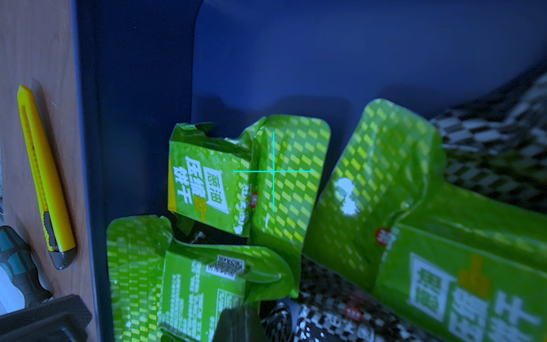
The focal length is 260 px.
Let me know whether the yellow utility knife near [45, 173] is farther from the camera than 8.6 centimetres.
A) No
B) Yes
B)
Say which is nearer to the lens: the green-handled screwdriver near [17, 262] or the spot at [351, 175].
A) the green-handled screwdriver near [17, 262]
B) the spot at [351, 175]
B)
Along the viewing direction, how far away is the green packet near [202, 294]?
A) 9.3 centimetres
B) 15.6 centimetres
A)
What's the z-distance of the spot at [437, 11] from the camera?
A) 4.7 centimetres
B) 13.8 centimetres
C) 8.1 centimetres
C)
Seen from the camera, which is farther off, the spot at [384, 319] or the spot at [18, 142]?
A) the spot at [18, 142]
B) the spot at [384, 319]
A)
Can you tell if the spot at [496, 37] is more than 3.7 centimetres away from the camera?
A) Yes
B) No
A)
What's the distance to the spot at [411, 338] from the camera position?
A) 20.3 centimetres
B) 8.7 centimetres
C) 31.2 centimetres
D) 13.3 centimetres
B)
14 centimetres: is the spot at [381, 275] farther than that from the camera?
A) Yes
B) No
B)
